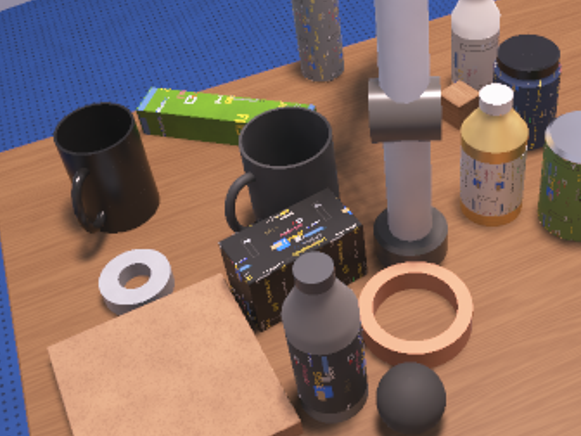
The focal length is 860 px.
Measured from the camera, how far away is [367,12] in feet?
9.088

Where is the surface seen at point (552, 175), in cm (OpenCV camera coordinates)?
(24.1, -3.9, 77.4)

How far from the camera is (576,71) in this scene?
994 mm

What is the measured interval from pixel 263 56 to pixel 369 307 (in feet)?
6.557

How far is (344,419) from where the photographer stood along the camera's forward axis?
0.718 metres

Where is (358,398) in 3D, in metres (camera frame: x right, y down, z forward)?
(0.057, 0.148, 0.711)

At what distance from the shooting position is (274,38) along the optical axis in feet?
8.957

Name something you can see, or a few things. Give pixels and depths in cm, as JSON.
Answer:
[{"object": "can", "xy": [317, 23], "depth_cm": 97.2}, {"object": "mug", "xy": [109, 172], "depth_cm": 84.6}, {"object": "ball", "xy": [410, 398], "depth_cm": 66.5}]

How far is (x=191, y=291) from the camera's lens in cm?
81.0

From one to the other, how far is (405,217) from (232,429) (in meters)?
0.239

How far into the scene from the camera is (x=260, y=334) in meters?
0.792

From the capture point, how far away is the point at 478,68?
0.944m

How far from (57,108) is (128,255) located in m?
1.874

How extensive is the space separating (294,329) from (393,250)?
0.614 ft

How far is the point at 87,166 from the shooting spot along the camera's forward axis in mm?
838
